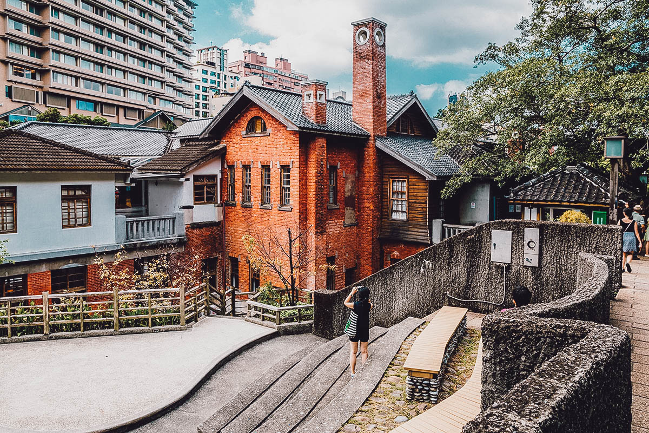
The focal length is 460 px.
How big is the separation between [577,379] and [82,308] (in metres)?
13.2

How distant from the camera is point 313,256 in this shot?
19.1 metres

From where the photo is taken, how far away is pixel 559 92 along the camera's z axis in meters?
15.4

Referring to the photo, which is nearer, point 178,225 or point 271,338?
point 271,338

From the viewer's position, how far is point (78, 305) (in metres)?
13.5

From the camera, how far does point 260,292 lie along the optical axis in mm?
18000

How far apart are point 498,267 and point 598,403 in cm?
863

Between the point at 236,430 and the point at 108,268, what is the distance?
12559 mm

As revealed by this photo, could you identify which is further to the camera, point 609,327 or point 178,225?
point 178,225

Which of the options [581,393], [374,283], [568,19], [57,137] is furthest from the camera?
[57,137]

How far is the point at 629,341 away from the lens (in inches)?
145

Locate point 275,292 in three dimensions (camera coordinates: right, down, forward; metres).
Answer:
(-1.96, 2.99, 18.19)

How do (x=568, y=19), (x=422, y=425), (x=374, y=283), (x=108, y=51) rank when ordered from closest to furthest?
(x=422, y=425)
(x=374, y=283)
(x=568, y=19)
(x=108, y=51)

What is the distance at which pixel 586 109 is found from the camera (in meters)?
15.8

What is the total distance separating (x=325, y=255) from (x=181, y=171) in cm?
722

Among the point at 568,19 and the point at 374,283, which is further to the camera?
the point at 568,19

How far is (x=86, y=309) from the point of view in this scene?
48.5 feet

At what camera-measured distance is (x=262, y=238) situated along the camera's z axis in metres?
20.5

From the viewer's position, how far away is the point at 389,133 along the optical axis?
71.9ft

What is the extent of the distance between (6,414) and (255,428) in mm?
4777

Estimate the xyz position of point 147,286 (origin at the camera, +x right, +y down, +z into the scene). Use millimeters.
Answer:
(-6373, 2520, 16484)

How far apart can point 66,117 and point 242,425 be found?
4513cm

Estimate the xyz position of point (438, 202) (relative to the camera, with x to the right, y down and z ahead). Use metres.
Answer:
(4.98, -0.63, 20.05)
